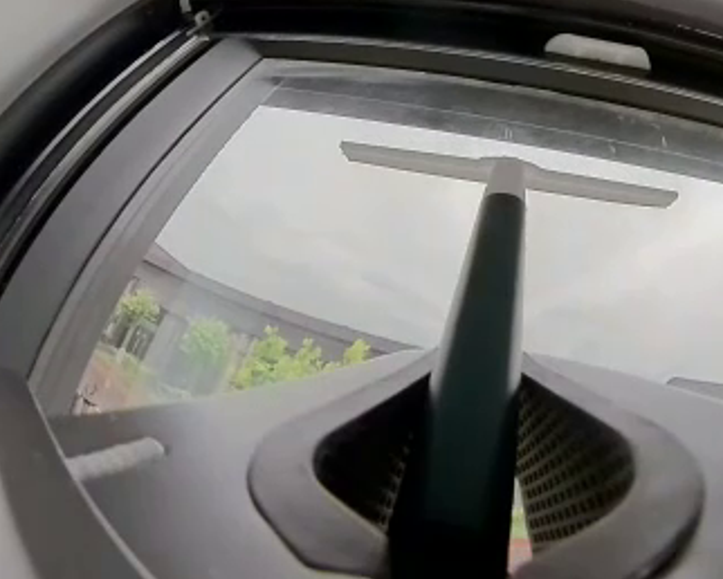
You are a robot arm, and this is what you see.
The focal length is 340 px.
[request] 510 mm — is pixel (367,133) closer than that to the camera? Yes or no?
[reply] Yes.
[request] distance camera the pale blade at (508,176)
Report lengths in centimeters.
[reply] The camera is 12.6 cm from the pale blade at (508,176).
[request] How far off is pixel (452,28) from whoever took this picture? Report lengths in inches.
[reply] That's 7.7 in.
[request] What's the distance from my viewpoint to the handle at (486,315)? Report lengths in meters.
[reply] I'd say 0.096 m.
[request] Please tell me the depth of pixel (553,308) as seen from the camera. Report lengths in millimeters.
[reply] The camera is 212 mm from pixel (553,308).
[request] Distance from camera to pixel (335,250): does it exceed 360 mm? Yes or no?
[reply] No.
